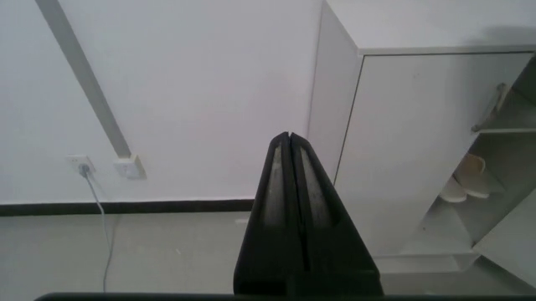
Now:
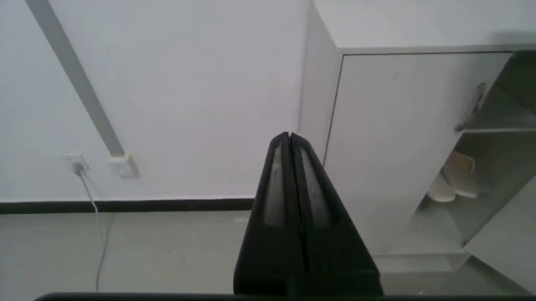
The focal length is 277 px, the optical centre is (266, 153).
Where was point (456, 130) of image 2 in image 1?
[473, 130]
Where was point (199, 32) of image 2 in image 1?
[209, 32]
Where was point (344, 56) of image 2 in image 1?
[365, 57]
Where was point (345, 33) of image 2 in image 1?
[364, 34]
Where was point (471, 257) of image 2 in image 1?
[481, 257]
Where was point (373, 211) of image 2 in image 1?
[385, 212]
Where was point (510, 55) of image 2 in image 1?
[531, 55]
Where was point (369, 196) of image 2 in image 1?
[382, 198]
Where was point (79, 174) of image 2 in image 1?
[86, 175]
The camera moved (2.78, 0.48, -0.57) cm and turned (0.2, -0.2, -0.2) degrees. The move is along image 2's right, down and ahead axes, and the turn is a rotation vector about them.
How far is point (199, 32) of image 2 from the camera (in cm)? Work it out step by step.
Same point in image 1: (209, 32)
Lens distortion: small
Without the rotation = (209, 32) rotated by (-0.2, 0.2, 0.2) degrees = (211, 33)
Disparity in x = 211 - 199 = 12 px
Pixels from centre = 211 - 266 = -55 px
Depth = (focal length * move right - pixels from centre * move ahead) / disparity = (277 * 2.78 - (-55) * (-0.57)) / 12 = (770.06 - 31.35) / 12 = 738.71 / 12 = 61.6 cm
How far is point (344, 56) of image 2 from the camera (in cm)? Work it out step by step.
Same point in image 1: (365, 57)
Lens distortion: small
Without the rotation = (365, 57) rotated by (-0.2, 0.2, 0.2) degrees = (366, 58)
Disparity in x = 366 - 344 = 22 px
Pixels from centre = 366 - 266 = 100 px
Depth = (focal length * move right - pixels from centre * move ahead) / disparity = (277 * 2.78 - 100 * (-0.57)) / 22 = (770.06 - (-57)) / 22 = 827.06 / 22 = 37.6 cm
